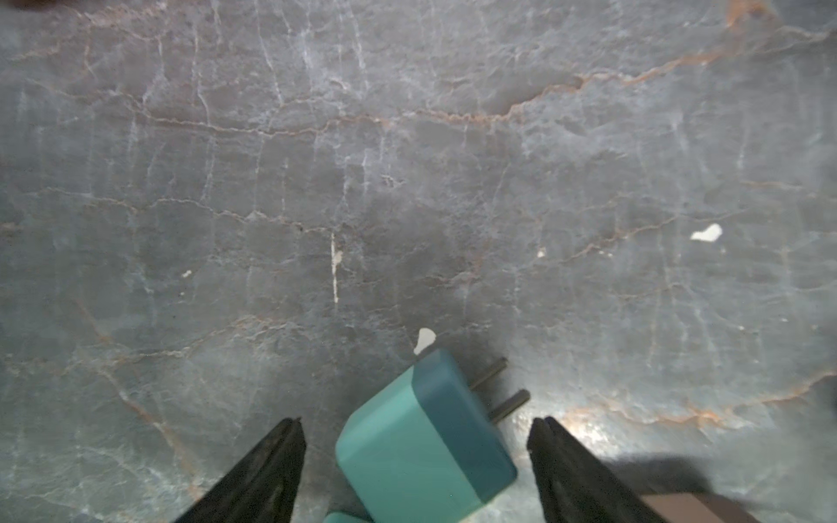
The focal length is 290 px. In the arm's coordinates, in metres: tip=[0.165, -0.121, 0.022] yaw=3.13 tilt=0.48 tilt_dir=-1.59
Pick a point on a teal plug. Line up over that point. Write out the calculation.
Teal plug: pixel (408, 462)
Where the gripper would land: (415, 430)
Offset right in the image ≈ -0.002 m
Offset up in the image ≈ -0.007 m
Image right, in the arm's axes = (cos(yaw), sin(yaw)) = (cos(3.13), sin(3.13)) = (-1.000, 0.012)
Image up, in the arm's axes = (-sin(yaw), cos(yaw)) = (-0.012, -1.000)
Move = offset right × image right + offset up × image up = -0.002 × (-1.000, 0.012) + (-0.007) × (-0.012, -1.000) = (0.002, 0.007) m
Target = tip + move = (0.165, -0.121) + (0.002, 0.007) = (0.167, -0.114) m
Distance to move = √(0.002² + 0.007²) = 0.007 m
Already lined up (within 0.02 m)? 0.007 < 0.02, so yes
